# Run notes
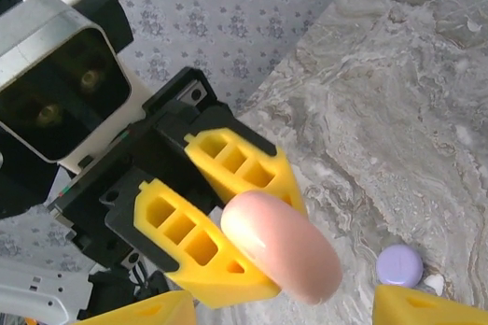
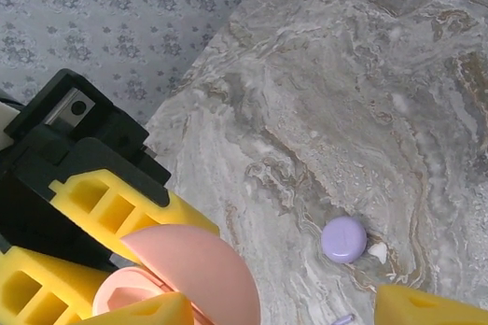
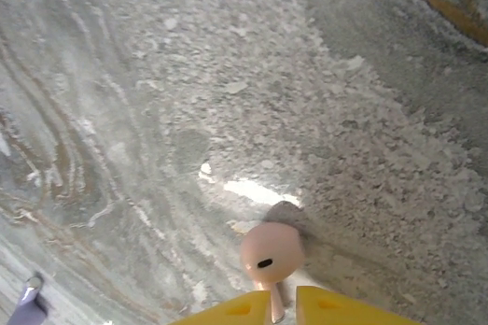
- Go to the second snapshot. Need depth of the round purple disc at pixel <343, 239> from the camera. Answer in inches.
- 15 inches
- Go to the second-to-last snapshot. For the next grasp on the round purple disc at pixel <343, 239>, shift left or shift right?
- right
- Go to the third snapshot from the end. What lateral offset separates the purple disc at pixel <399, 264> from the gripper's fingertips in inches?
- right by 5 inches
